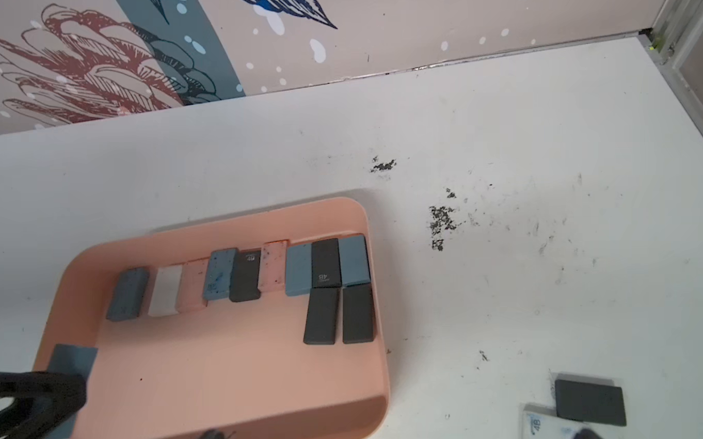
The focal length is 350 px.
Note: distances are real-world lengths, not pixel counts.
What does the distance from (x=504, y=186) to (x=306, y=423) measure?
27.2 centimetres

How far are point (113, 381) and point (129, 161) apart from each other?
0.819 ft

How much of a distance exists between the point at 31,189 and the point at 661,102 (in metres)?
0.730

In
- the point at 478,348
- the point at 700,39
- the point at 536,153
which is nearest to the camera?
the point at 478,348

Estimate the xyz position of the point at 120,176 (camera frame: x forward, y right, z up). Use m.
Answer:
(0.451, -0.264, 0.044)

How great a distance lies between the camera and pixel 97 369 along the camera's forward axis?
0.326 m

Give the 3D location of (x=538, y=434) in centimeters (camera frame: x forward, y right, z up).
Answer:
(22.0, 13.2, -14.2)

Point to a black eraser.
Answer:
[591,402]

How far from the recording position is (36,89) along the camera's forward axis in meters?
0.520

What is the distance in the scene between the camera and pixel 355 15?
1.452 feet

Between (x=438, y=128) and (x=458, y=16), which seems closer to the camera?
(x=438, y=128)

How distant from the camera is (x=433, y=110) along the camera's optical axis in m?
0.412

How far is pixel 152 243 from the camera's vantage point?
0.348 meters

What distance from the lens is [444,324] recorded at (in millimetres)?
282

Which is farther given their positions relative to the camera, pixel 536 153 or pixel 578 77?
pixel 578 77

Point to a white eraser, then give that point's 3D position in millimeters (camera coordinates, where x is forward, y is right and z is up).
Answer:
(542, 428), at (221, 136, -139)

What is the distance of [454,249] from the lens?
0.315 meters

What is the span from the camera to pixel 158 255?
0.359 metres

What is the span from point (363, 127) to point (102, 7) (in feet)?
1.021
